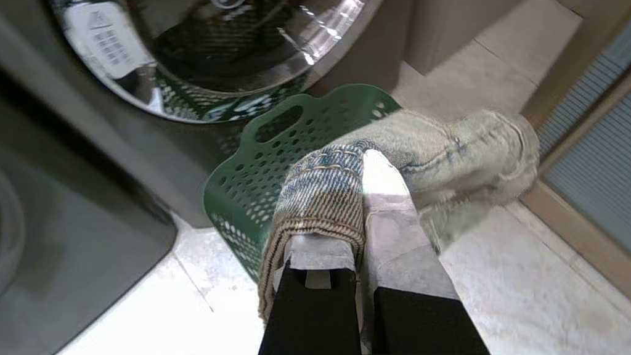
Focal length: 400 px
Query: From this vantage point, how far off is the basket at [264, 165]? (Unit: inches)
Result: Its depth is about 30.3 in.
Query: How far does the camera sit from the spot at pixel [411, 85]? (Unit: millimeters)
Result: About 1108 mm from the camera.
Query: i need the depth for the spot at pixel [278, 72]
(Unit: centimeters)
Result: I'd say 68.6 cm.
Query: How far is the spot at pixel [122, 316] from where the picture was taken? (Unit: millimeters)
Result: About 916 mm.
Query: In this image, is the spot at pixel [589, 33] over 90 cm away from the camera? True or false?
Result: false
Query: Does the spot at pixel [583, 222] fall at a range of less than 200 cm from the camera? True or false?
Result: true
